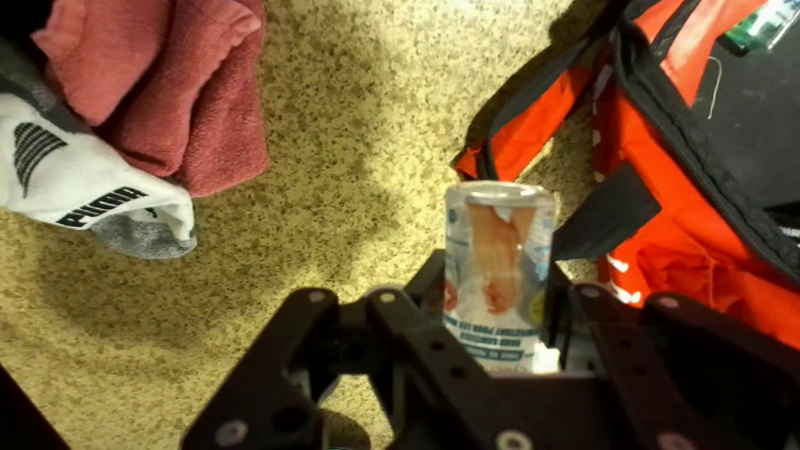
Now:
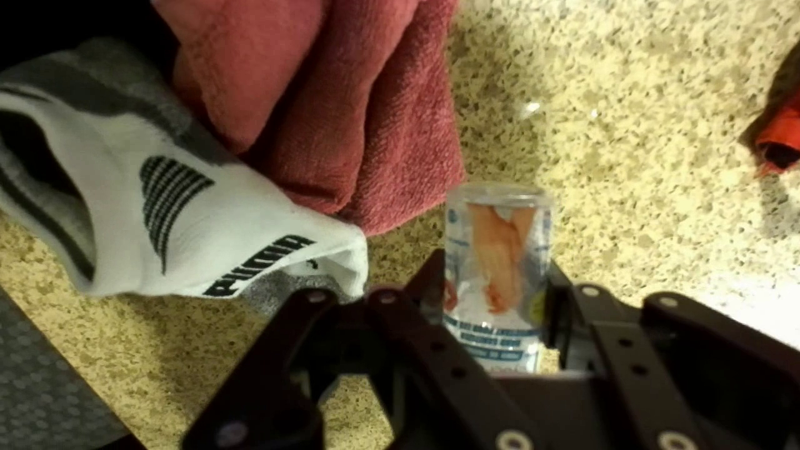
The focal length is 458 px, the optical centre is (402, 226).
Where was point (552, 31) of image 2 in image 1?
[330, 77]
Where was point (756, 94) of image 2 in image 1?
[456, 137]
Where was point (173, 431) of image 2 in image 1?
[22, 343]
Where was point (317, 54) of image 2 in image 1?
[154, 70]
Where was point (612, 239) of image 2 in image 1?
[372, 219]
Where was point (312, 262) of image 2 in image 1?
[152, 212]
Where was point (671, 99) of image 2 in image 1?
[405, 132]
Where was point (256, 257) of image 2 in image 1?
[100, 200]
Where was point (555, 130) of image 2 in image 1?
[332, 141]
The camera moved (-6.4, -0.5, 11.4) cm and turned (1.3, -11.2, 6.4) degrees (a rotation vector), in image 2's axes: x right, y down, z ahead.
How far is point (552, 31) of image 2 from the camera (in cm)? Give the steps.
Match in image 1: (330, 77)
Lens distortion: small
With the camera's turn undone = (330, 77) rotated by (-1.3, 11.2, -6.4) degrees = (405, 94)
Disparity in x = 405 - 552 = -147 px
Pixels from centre = 405 - 402 = 3 px
Depth = (focal length · move right - pixels from centre · move ahead) / disparity = (458 · (-6.4) - 3 · 11.4) / (-147) = (-2931.2 - 34.2) / (-147) = -2965.4 / (-147) = 20.2 cm
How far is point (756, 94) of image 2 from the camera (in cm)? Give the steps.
Match in image 1: (456, 137)
Lens distortion: small
With the camera's turn undone = (456, 137) rotated by (-1.3, 11.2, -6.4) degrees = (539, 134)
Disparity in x = 539 - 756 = -217 px
Pixels from centre = 539 - 402 = 137 px
Depth = (focal length · move right - pixels from centre · move ahead) / disparity = (458 · (-6.4) - 137 · 11.4) / (-217) = (-2931.2 - 1561.8) / (-217) = -4493 / (-217) = 20.7 cm
